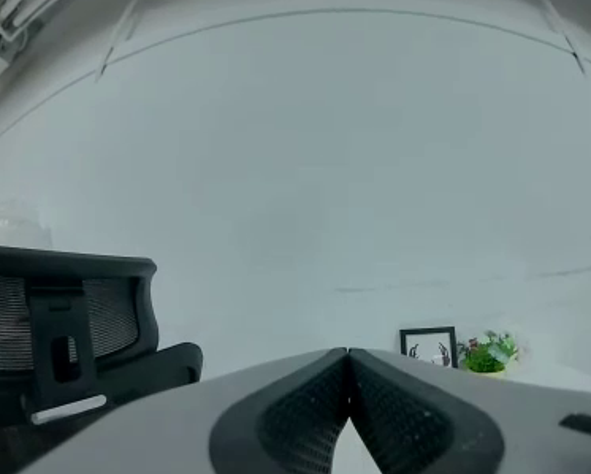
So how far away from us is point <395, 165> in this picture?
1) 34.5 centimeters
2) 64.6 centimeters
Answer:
2
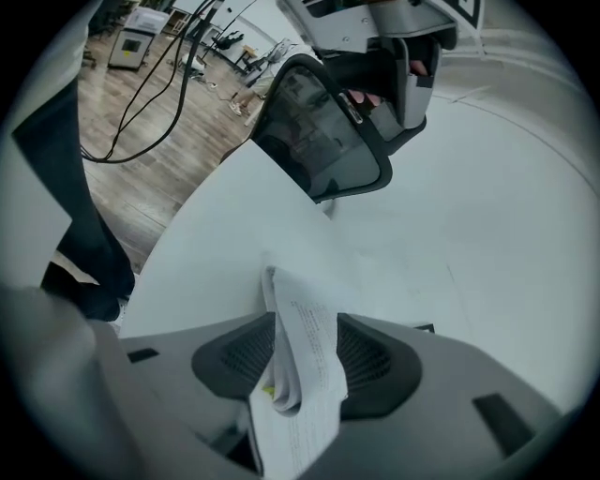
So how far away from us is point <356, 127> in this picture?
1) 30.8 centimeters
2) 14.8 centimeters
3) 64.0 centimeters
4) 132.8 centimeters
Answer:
1
